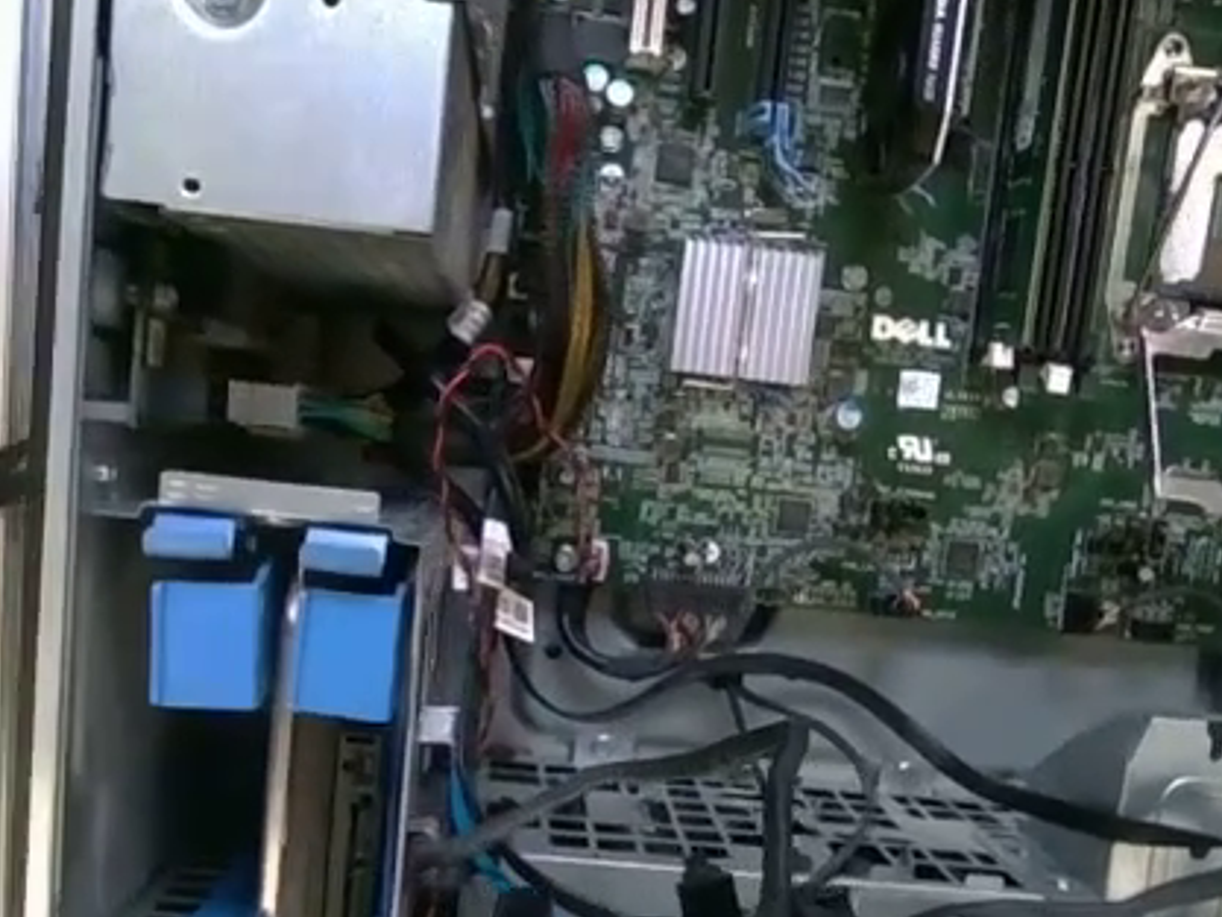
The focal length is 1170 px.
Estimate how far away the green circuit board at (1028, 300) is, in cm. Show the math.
Real span ≈ 19.0 cm
Opposite edges: (997, 621), (1057, 15)
Span in pixels = √((1057 - 997)² + (621 - 15)²) = 609 px
Distance from the camera = focal length · real span / span in pixels = 1170 · 19.0 / 609 = 36.5 cm
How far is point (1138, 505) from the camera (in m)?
0.39
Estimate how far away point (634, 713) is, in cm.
39.8
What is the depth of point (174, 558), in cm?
23.6
